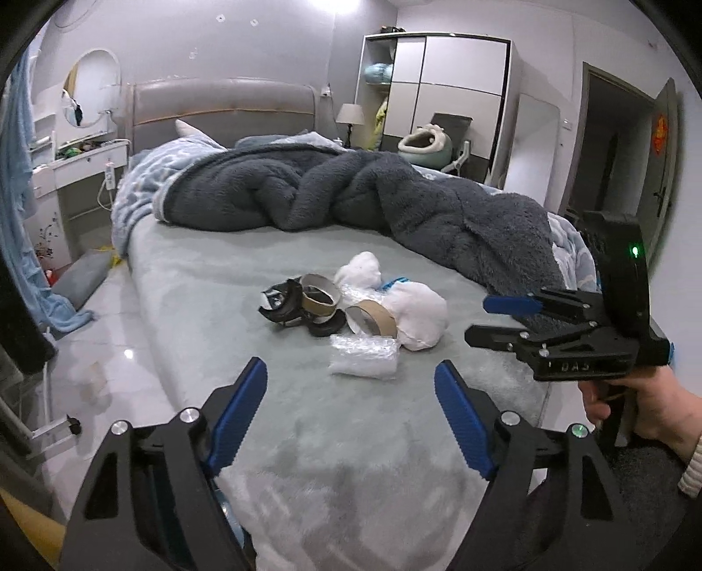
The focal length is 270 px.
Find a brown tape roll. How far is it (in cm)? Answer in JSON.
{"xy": [374, 319], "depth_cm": 25.1}
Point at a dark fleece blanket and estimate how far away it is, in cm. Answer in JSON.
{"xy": [496, 240], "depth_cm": 34.9}
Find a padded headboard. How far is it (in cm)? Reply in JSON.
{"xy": [230, 110], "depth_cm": 138.2}
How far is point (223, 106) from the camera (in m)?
1.337
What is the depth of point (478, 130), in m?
1.669
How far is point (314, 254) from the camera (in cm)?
43.9
